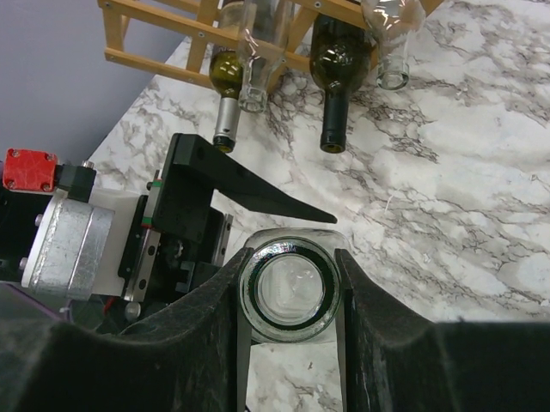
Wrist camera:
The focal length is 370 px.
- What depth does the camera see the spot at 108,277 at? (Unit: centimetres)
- 20.6 centimetres.
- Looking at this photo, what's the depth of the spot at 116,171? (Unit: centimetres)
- Close to 70.9 centimetres.
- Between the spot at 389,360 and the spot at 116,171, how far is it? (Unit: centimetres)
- About 73.1 centimetres.
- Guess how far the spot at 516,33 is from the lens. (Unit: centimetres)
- Somewhere near 43.5 centimetres.
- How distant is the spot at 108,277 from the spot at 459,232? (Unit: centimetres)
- Around 35.1 centimetres.
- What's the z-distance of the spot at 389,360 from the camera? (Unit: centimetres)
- Approximately 4.9 centimetres.
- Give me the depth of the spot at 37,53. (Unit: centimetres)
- Depth: 64.6 centimetres.
